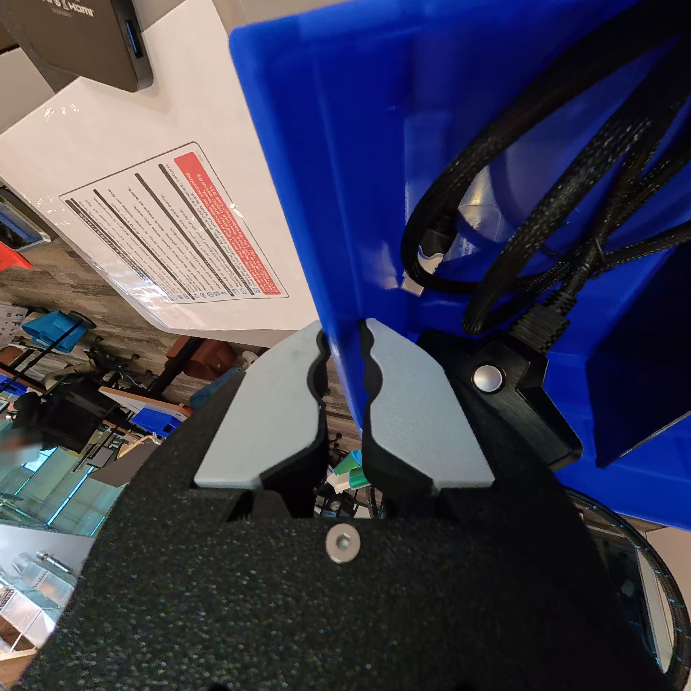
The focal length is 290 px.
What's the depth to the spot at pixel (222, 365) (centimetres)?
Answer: Roughly 237.1 centimeters
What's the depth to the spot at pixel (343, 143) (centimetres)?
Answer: Roughly 9.3 centimeters
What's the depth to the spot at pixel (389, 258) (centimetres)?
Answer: Roughly 15.8 centimeters
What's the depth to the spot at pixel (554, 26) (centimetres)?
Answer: Roughly 9.1 centimeters
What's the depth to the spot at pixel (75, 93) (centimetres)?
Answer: Roughly 17.7 centimeters
